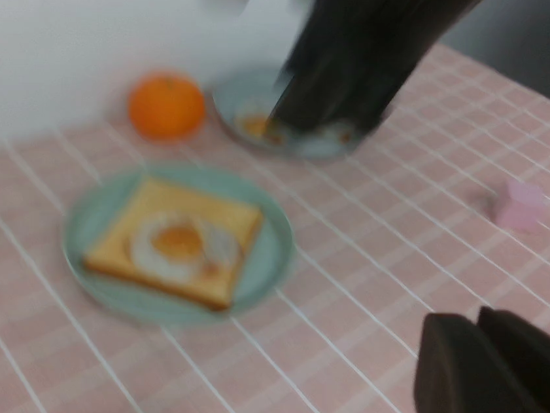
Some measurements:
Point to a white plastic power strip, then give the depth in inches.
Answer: not visible
Depth order question: does the spot at (367, 167) come after the spot at (528, 412) going away from the camera? (Y/N)
Answer: Y
depth of the plate @ (270, 259)
Measure in inches.
Answer: 19.4 inches
In this picture, how far from the camera is the spot at (172, 370) in inches?
Answer: 15.8 inches
